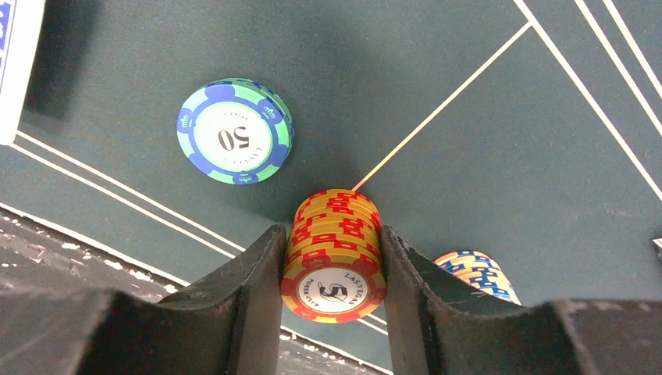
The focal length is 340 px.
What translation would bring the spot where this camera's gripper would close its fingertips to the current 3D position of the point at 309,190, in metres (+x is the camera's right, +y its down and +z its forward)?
(-0.010, -0.027, 0.000)

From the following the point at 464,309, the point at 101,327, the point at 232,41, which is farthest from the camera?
the point at 232,41

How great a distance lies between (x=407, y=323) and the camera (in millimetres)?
94

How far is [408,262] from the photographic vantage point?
0.332ft

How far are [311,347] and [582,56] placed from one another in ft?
0.684

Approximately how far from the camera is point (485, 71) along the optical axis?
0.398 ft

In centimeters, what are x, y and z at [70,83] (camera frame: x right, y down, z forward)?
(-9.5, -3.8, 11.9)

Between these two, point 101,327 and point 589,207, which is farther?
point 589,207

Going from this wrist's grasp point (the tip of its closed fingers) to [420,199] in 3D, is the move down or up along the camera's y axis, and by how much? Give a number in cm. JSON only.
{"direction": "up", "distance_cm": 2.3}

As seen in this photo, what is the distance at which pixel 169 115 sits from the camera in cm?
12.7

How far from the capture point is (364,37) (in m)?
0.113

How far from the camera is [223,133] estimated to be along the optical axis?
0.394 ft

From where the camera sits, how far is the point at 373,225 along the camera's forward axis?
139 millimetres

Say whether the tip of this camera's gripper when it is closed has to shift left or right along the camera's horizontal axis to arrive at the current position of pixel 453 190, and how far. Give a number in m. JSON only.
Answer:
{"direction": "right", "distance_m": 0.054}

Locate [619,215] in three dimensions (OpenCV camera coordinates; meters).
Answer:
(0.138, 0.011, 0.163)

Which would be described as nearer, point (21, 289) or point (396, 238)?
point (396, 238)

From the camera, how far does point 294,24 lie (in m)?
0.110

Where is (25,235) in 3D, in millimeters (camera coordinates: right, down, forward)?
(-146, 20, 157)

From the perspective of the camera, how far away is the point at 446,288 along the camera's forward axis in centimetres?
8.1

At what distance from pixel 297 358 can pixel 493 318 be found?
212mm

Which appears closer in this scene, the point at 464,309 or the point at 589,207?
the point at 464,309

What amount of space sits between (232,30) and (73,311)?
0.102 m

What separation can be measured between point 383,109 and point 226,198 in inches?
3.07

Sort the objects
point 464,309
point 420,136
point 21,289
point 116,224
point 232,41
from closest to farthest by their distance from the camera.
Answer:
1. point 464,309
2. point 232,41
3. point 420,136
4. point 116,224
5. point 21,289

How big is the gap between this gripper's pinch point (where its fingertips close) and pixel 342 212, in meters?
0.023

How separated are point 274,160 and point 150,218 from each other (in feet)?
0.236

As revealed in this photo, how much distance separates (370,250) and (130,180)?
0.343 ft
